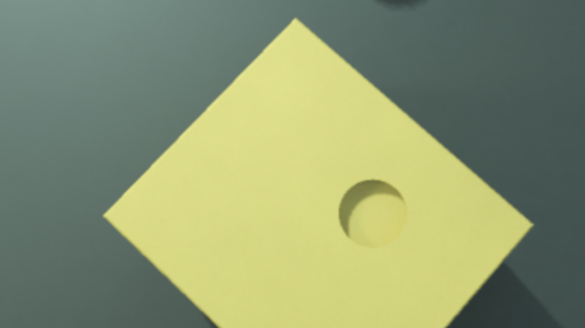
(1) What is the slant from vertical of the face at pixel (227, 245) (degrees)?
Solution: 90
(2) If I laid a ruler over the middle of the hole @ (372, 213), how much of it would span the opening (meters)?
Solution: 0.02
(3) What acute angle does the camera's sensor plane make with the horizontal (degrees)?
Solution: 11
